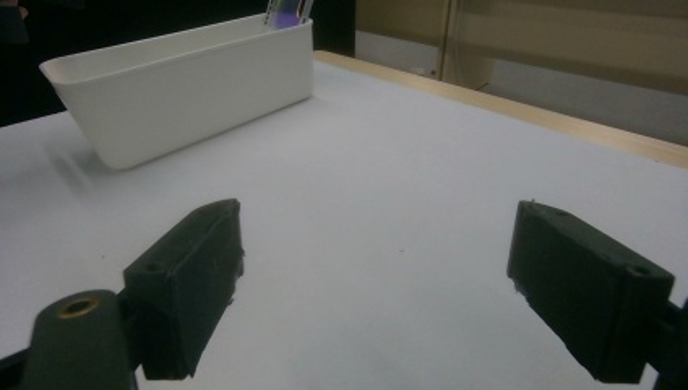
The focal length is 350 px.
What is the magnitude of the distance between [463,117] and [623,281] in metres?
0.369

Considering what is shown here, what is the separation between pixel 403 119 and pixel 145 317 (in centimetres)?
37.6

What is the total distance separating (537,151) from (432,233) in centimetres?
16.4

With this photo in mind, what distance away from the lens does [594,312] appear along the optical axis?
0.070m

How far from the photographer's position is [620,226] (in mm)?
257

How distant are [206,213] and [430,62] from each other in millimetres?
2120

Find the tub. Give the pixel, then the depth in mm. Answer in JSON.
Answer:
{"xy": [187, 80], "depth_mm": 341}

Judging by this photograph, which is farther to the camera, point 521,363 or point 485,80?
point 485,80

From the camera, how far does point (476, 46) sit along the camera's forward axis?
1.617 metres

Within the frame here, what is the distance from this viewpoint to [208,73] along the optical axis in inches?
13.88

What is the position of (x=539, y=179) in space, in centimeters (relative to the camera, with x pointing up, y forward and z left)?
(1.4, 30.9, -17.3)

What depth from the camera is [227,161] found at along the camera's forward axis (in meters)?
0.350

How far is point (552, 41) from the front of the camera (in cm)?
139.8

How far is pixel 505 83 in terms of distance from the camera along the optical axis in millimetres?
2137

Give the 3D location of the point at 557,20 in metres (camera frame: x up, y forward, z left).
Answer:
(0.679, 1.352, -0.831)

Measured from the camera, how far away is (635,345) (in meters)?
0.067

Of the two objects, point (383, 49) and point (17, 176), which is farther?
point (383, 49)

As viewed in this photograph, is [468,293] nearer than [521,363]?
No
